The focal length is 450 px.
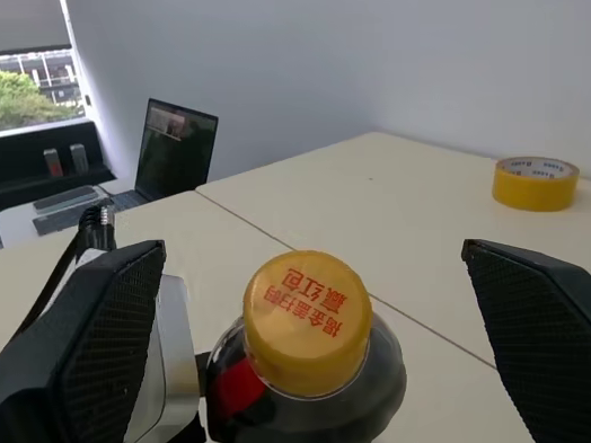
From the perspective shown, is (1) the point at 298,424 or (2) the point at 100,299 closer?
(2) the point at 100,299

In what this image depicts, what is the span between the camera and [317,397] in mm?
115

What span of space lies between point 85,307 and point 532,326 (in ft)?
0.247

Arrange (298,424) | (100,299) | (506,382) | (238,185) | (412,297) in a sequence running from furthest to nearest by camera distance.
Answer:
1. (238,185)
2. (412,297)
3. (298,424)
4. (506,382)
5. (100,299)

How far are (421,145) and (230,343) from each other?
2.109ft

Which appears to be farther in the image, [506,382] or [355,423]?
[355,423]

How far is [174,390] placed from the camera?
0.122 metres

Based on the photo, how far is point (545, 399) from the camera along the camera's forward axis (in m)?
0.078

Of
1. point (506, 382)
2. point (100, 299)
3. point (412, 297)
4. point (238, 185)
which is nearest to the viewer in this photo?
point (100, 299)

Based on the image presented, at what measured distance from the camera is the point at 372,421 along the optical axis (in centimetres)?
12.7

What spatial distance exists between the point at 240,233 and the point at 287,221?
0.188 feet

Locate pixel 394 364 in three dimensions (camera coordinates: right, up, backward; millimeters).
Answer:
(29, -42, -135)

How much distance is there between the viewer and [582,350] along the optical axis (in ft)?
0.227

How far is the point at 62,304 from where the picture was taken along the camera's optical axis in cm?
6.7

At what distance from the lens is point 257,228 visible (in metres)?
0.507

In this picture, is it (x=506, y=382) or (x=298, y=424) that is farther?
(x=298, y=424)

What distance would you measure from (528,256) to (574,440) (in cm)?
3.1

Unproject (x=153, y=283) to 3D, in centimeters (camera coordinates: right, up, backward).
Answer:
(-3.1, -1.3, -9.5)

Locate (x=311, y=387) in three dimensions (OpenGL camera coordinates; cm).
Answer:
(0.4, -4.0, -11.0)

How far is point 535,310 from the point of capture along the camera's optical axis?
81mm

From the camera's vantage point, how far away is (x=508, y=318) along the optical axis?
8.9cm

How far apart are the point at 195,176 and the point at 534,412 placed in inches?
29.75
